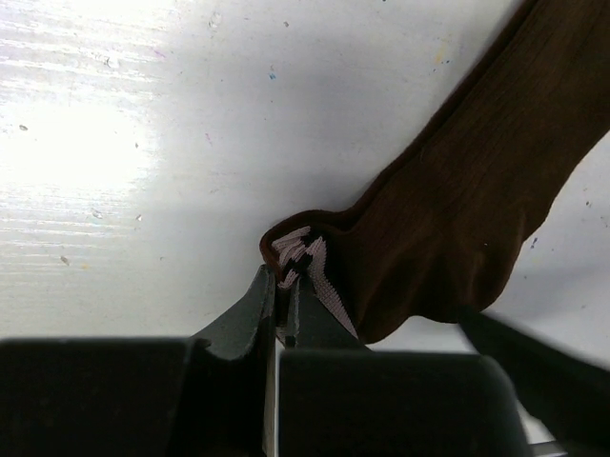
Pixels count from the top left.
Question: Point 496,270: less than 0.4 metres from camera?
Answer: yes

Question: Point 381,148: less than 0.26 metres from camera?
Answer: yes

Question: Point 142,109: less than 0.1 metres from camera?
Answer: no

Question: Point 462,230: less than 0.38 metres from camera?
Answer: yes

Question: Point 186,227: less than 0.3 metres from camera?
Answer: yes

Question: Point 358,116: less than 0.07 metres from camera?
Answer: no

